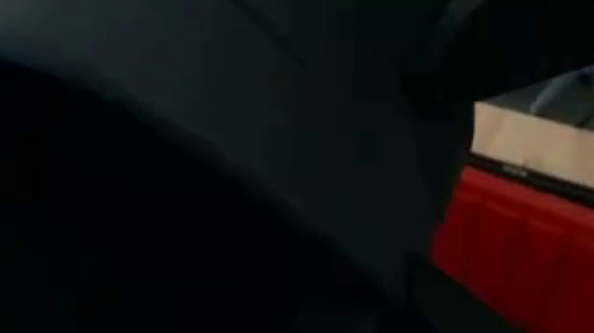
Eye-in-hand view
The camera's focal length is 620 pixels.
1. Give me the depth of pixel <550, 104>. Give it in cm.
Approximately 216.1 cm.
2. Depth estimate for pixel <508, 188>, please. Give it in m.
It's roughly 0.445 m from the lens.
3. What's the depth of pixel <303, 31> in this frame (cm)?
It's about 9.9 cm away.
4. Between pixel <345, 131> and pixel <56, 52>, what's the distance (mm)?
roughly 44 mm
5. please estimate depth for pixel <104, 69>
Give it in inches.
Somewhere near 3.0 in.
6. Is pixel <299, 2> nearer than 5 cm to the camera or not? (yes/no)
No
